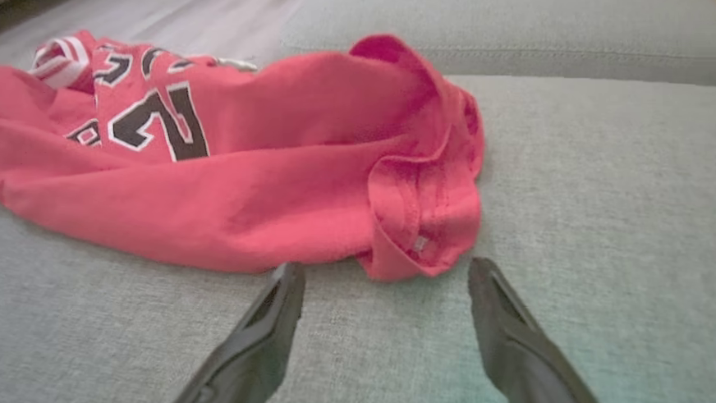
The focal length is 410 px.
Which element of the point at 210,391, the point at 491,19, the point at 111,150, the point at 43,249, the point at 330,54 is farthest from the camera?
the point at 491,19

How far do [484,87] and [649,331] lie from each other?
0.188 metres

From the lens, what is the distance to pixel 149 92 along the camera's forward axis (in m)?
0.237

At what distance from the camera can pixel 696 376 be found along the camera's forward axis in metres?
0.109

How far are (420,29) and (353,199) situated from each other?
0.350 metres

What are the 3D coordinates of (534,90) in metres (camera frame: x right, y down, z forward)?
(0.114, -0.071, 0.263)

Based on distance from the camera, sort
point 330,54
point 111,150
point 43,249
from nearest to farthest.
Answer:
point 330,54 < point 43,249 < point 111,150

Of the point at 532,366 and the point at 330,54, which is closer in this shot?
the point at 532,366

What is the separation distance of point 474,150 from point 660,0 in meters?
0.421

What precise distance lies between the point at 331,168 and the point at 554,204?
95 mm

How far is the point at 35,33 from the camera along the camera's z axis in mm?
1809

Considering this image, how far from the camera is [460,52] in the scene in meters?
0.433

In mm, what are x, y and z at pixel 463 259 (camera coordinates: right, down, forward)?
(40, 22, 149)

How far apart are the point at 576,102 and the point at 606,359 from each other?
6.96 inches

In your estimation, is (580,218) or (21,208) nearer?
(580,218)

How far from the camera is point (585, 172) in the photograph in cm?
18.3

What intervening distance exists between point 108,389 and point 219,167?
0.273ft

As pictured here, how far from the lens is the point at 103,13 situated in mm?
1902

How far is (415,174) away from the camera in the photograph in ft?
0.540

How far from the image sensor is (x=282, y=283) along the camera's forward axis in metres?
0.097

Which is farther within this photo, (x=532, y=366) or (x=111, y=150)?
(x=111, y=150)

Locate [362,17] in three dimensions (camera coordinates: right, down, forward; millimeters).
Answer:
(6, -205, 476)

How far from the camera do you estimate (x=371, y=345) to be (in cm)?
12.8
